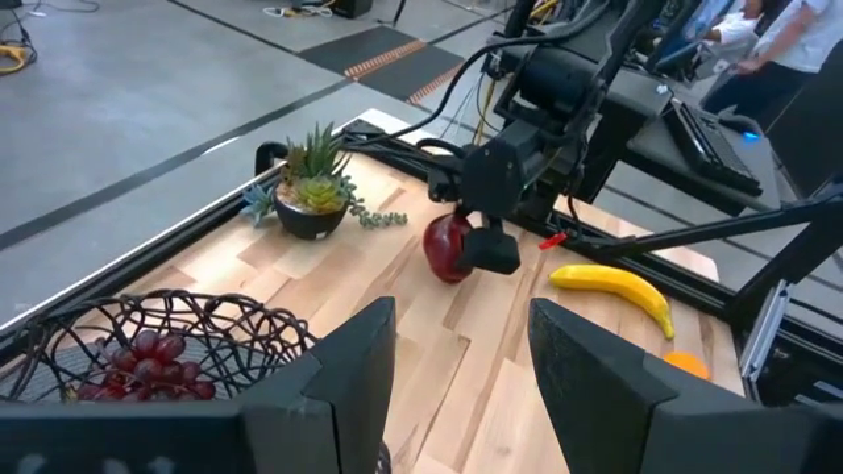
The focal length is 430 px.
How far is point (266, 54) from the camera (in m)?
3.039
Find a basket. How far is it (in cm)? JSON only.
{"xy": [229, 350], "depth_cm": 39.4}
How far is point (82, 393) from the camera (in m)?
0.318
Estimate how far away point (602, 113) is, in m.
1.034
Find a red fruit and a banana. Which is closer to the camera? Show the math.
Red fruit: pixel (445, 231), depth ≈ 54.6 cm
Banana: pixel (574, 277), depth ≈ 63.9 cm
Comparison: 54.6 < 63.9
Answer: red fruit
